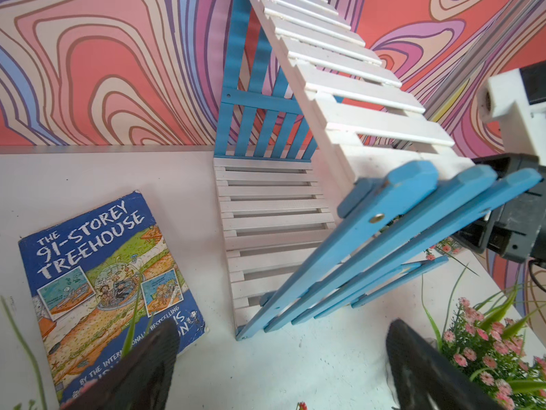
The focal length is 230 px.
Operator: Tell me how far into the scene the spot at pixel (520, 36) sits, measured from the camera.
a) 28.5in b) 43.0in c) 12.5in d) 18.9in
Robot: d) 18.9in
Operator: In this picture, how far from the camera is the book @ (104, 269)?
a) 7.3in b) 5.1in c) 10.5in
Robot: c) 10.5in
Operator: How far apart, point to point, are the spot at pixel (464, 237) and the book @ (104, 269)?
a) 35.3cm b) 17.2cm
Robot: a) 35.3cm
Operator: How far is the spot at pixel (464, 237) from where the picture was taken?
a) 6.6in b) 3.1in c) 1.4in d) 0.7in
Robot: a) 6.6in
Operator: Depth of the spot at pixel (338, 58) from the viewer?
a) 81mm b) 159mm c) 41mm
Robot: b) 159mm
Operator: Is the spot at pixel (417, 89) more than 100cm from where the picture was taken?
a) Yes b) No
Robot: b) No
